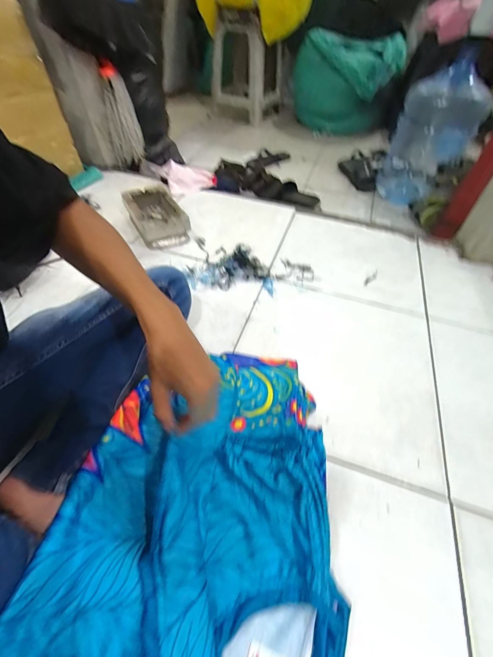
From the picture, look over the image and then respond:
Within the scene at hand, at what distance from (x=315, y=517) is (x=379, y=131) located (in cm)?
184.4

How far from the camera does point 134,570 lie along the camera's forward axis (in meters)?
0.316

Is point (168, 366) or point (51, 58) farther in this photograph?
point (51, 58)

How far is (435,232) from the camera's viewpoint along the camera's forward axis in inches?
38.67

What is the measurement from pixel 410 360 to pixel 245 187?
980mm

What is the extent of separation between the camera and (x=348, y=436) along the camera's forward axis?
477 millimetres

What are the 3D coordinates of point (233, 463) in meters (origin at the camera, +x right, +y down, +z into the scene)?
(-0.020, 0.201, 0.421)

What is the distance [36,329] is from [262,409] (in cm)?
36.1

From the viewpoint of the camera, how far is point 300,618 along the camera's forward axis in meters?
0.314

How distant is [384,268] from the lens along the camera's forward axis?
2.463 ft

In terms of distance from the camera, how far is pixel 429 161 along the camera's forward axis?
1.077 meters

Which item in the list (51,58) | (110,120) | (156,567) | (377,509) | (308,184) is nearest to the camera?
(156,567)

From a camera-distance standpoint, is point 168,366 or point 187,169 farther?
point 187,169

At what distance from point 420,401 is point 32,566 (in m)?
0.593

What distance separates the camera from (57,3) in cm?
74.8

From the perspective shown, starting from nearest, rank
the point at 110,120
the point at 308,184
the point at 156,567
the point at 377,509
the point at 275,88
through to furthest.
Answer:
the point at 156,567 → the point at 377,509 → the point at 110,120 → the point at 308,184 → the point at 275,88

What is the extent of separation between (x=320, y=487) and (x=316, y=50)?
1.764 metres

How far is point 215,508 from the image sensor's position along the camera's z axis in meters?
0.393

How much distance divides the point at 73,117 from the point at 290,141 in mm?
1088

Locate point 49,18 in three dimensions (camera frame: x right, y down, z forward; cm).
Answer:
(-53.6, -84.3, 76.7)

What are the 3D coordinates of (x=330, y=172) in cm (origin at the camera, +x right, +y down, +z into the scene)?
(37.6, -69.5, 126.1)

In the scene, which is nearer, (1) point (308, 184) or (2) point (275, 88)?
(1) point (308, 184)

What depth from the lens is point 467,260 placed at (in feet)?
2.660
